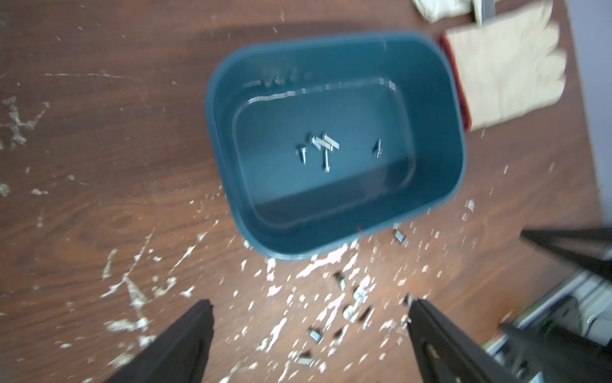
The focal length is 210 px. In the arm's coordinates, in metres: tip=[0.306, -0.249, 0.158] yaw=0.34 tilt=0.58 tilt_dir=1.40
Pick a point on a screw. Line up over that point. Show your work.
Screw: pixel (326, 153)
Where the gripper would land: (278, 260)
Offset right in the picture ≈ 0.066 m
Offset up in the picture ≈ 0.093 m
Picture right, in the arm's axes = (cos(yaw), sin(yaw)) = (cos(0.34), sin(0.34)) = (0.943, 0.333)
Picture up, in the arm's axes = (-sin(yaw), cos(yaw)) = (-0.333, 0.943)
Move = offset right × picture right + offset up × picture up = 0.066 × (0.943, 0.333) + 0.093 × (-0.333, 0.943) = (0.031, 0.110) m
Goal = tip + move = (0.306, -0.249) + (0.031, 0.110) = (0.337, -0.139) m
Distance to move = √(0.031² + 0.110²) = 0.114 m
Already lined up (within 0.02 m)? 0.114 ≥ 0.02, so no
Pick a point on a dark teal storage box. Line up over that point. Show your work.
Dark teal storage box: pixel (364, 88)
Where the gripper would land: (278, 260)
Offset right in the picture ≈ 0.117 m
Offset up in the picture ≈ 0.171 m
Picture right, in the arm's axes = (cos(yaw), sin(yaw)) = (cos(0.34), sin(0.34)) = (0.943, 0.333)
Picture up, in the arm's axes = (-sin(yaw), cos(yaw)) = (-0.333, 0.943)
Move = offset right × picture right + offset up × picture up = 0.117 × (0.943, 0.333) + 0.171 × (-0.333, 0.943) = (0.053, 0.200) m
Goal = tip + move = (0.306, -0.249) + (0.053, 0.200) = (0.359, -0.049) m
Distance to move = √(0.053² + 0.200²) = 0.207 m
Already lined up (within 0.02 m)? 0.207 ≥ 0.02, so no
